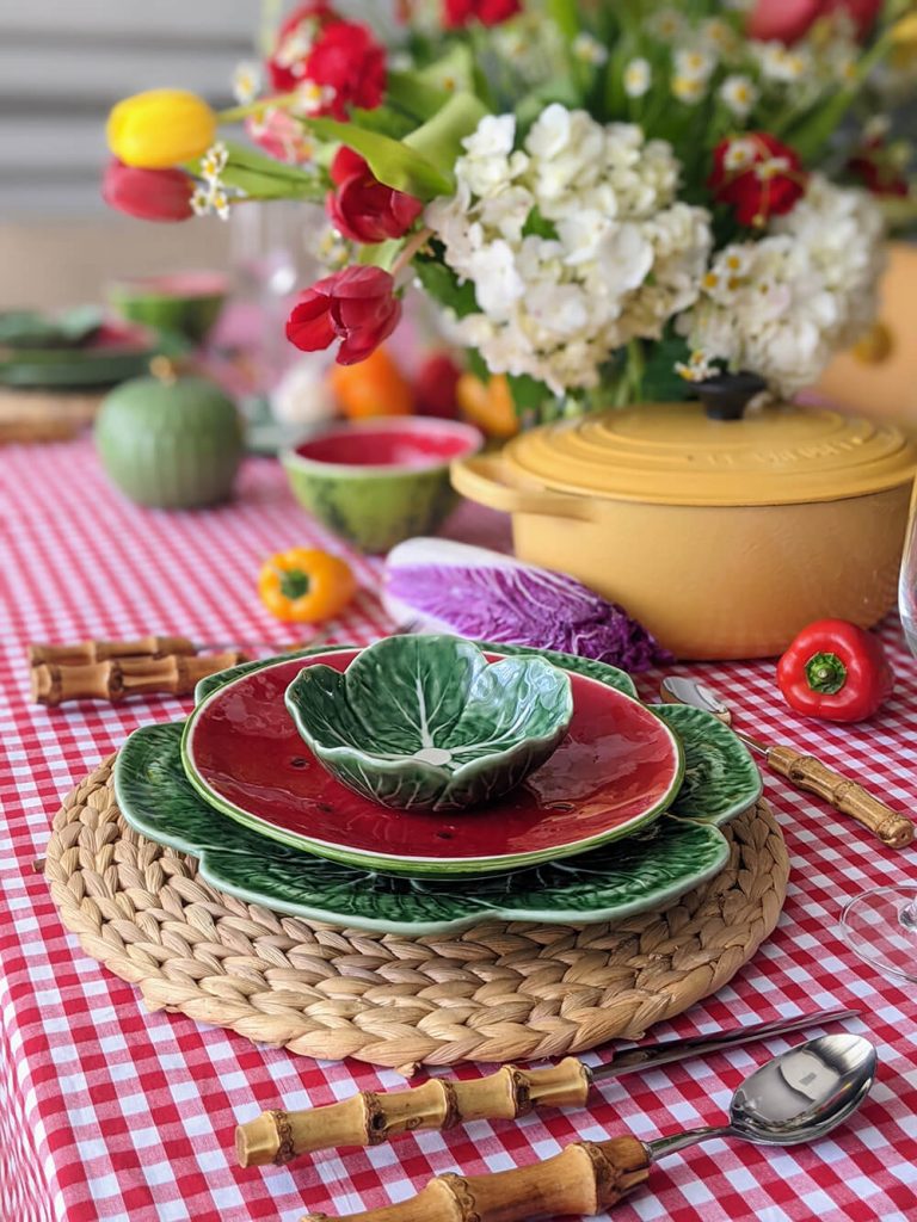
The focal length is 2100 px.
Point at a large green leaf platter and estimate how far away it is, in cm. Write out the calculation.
Position in the image: (453, 902)
Edges: (135, 828), (726, 844)
Size in pixels = √((726 - 135)² + (844 - 828)²) = 591 px
Actual size ≈ 28.2 cm
Depth = focal length × actual size / size in pixels = 2100 × 28.2 / 591 = 100.2 cm
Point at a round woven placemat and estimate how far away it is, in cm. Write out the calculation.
Position in the image: (400, 970)
Edges: (63, 921), (736, 970)
Size in pixels = √((736 - 63)² + (970 - 921)²) = 675 px
Actual size ≈ 31.6 cm
Depth = focal length × actual size / size in pixels = 2100 × 31.6 / 675 = 98.3 cm
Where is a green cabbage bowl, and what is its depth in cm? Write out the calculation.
Position in the image: (431, 721)
Edges: (295, 721), (568, 721)
Size in pixels = 568 - 295 = 273 px
Actual size ≈ 14.5 cm
Depth = focal length × actual size / size in pixels = 2100 × 14.5 / 273 = 111.5 cm
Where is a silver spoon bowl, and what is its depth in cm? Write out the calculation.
Position in the image: (793, 1097)
Edges: (651, 1158), (875, 1057)
Size in pixels = √((875 - 651)² + (1158 - 1057)²) = 246 px
Actual size ≈ 10.7 cm
Depth = focal length × actual size / size in pixels = 2100 × 10.7 / 246 = 91.3 cm
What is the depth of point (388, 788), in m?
1.019
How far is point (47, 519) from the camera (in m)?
1.740
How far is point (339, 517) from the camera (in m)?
1.600
